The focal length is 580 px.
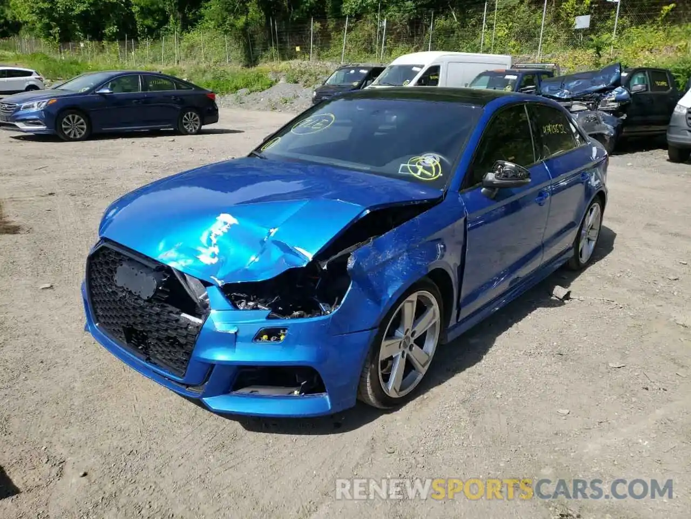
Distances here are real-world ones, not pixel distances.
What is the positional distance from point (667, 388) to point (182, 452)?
2.86 metres

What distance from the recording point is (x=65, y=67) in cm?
3888

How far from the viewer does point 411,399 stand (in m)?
3.31

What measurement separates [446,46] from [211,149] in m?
21.2

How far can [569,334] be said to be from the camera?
4.21 metres

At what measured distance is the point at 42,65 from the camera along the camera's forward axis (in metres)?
39.3

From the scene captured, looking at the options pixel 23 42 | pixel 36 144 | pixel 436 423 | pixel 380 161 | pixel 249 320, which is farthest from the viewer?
pixel 23 42

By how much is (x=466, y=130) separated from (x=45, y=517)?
3.12 m

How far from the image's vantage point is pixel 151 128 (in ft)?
44.1

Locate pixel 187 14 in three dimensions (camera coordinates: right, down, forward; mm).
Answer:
(-13318, -20649, 48750)

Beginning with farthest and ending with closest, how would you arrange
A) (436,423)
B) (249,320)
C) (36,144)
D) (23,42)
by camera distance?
(23,42) → (36,144) → (436,423) → (249,320)

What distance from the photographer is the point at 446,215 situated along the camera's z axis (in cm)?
329

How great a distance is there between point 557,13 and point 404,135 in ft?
83.7

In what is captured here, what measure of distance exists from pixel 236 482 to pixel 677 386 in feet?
8.92

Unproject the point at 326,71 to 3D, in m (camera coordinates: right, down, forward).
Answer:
(-0.96, -9.66, 29.69)

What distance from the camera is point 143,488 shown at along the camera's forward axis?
2561 millimetres

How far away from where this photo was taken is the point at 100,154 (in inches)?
429

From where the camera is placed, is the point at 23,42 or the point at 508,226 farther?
the point at 23,42

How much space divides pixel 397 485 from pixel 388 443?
0.97 ft

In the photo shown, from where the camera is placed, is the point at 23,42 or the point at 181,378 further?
the point at 23,42

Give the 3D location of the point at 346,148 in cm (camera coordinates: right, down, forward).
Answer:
(1, -76, 400)

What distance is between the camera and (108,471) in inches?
104

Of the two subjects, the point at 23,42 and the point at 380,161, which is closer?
the point at 380,161
